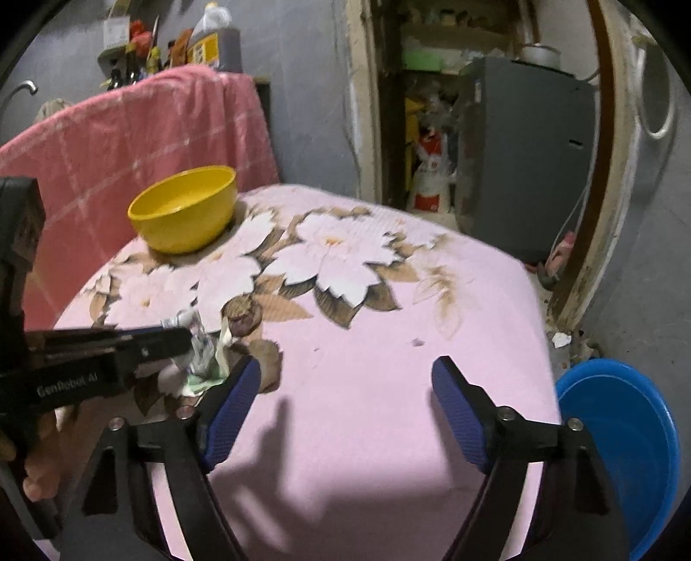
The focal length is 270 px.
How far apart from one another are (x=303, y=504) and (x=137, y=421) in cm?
11.2

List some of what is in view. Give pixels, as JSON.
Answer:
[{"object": "metal pot", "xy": [540, 54]}]

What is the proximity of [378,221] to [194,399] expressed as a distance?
0.212m

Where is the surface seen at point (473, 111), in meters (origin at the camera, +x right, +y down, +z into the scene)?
(0.508, -0.680, 0.770)

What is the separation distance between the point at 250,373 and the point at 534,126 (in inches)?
41.27

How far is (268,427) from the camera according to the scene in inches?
4.87

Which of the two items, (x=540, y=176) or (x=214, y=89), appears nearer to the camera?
(x=214, y=89)

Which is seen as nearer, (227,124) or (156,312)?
(156,312)

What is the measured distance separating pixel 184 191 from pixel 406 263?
301mm

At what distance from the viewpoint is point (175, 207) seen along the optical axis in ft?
0.969

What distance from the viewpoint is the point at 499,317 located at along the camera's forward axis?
0.164 meters

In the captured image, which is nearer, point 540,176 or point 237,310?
point 237,310

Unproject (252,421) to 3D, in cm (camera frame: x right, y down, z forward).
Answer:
(-4.9, 7.3, 12.6)

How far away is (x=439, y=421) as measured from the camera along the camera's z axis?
0.118 m

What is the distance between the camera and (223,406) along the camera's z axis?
2.94 inches

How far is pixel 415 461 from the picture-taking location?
4.08 inches

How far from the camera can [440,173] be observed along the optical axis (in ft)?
4.263

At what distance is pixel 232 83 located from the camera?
1.209 ft
